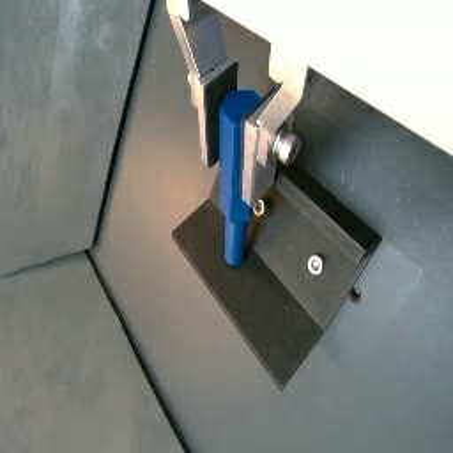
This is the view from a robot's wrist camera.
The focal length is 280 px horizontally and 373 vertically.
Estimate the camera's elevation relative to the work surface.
Approximately 18.8 cm.
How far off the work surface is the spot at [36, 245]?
Approximately 5.4 cm.
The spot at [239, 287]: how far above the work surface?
Approximately 2.6 cm.
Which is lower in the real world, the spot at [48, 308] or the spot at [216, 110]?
The spot at [48, 308].
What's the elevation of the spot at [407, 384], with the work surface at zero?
Approximately 0.0 cm.
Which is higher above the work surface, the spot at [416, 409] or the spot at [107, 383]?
The spot at [107, 383].
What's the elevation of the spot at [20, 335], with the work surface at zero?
Approximately 8.1 cm.
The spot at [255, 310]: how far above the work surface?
Approximately 2.7 cm.
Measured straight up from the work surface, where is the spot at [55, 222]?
Approximately 4.1 cm.
